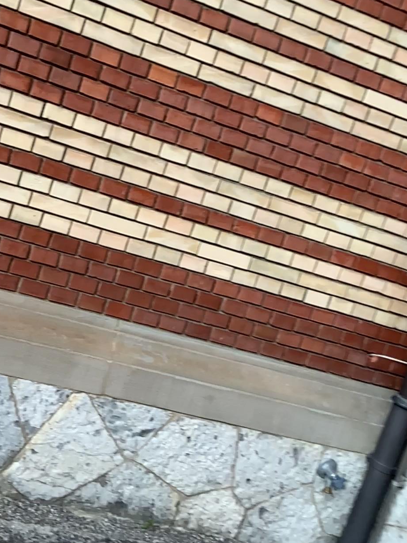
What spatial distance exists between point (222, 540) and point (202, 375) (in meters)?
0.75

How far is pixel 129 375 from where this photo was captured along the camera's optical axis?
300 cm

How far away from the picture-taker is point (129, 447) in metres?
3.07

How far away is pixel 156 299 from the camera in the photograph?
3.04m

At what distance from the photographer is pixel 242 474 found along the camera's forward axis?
3284mm

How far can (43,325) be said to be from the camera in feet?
9.40

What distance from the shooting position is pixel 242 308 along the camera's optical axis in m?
3.18

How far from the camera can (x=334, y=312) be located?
3.32 meters

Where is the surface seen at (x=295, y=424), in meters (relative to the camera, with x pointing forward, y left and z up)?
(3.30, -0.42, -0.69)

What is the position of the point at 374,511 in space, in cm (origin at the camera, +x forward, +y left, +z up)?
(335, -78, -108)

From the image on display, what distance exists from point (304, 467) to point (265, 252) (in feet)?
3.41

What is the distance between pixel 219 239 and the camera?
10.0 feet

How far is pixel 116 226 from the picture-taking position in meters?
2.90

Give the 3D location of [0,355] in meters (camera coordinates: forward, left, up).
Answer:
(2.80, 0.81, -0.34)
